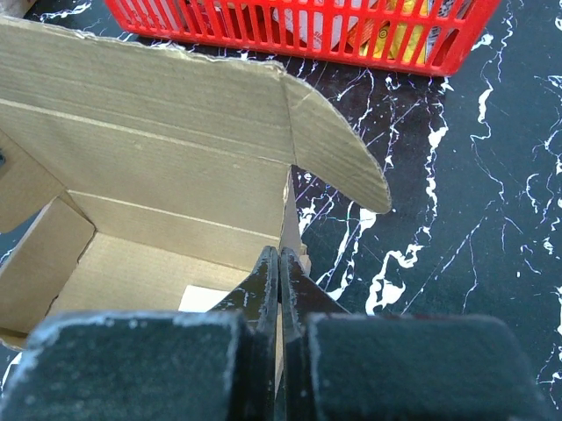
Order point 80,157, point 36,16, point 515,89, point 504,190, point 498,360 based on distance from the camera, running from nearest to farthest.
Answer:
point 498,360 → point 80,157 → point 504,190 → point 515,89 → point 36,16

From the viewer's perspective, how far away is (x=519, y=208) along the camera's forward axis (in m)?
0.27

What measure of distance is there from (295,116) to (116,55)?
0.218 ft

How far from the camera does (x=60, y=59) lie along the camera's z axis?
128 millimetres

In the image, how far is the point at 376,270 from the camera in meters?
0.25

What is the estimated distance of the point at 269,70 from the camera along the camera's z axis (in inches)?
4.10

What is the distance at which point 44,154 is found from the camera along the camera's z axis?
199mm

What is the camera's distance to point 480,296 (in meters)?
0.24

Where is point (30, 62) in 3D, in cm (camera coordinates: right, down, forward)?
(-10.0, -6.0, 13.4)

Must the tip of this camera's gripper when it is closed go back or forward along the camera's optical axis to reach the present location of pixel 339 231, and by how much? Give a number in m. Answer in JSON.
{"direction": "forward", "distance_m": 0.120}

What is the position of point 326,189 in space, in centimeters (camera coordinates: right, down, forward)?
(3.5, -2.0, 28.9)

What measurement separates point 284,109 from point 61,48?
85mm

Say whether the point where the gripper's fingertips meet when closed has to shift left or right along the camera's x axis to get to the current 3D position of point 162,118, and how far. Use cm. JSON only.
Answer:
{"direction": "left", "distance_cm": 4.9}

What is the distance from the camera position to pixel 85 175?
0.21 metres

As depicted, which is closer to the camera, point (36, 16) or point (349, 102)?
point (349, 102)

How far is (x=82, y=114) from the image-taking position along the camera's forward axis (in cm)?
15.6

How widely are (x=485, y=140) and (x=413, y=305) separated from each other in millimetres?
172

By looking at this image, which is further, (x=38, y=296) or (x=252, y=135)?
(x=38, y=296)

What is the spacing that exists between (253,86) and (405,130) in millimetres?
242

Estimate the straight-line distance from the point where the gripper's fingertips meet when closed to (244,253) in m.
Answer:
0.09

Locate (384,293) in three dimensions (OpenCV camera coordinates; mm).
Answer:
(71, 56, 243)

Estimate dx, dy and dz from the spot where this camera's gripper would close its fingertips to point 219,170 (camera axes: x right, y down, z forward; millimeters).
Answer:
(-29, -40, 14)

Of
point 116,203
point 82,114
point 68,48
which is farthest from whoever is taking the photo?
point 116,203

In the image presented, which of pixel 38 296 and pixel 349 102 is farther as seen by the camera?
pixel 349 102

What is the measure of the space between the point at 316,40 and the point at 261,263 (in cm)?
29.4

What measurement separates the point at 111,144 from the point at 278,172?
8.8 cm

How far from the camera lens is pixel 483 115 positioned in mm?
321
